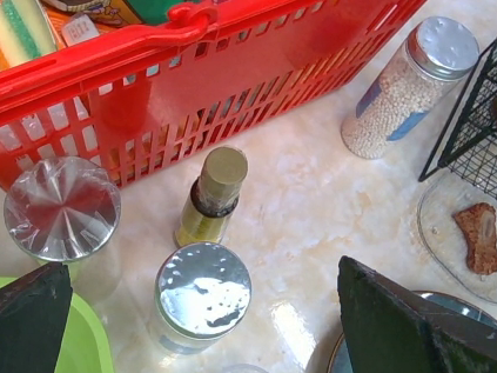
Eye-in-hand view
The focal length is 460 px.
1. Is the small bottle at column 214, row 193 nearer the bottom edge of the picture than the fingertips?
No.
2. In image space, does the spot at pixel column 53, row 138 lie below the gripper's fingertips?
No.
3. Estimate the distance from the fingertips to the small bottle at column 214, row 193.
approx 6.5 inches
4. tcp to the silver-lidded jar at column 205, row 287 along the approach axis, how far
Still 2.4 inches.
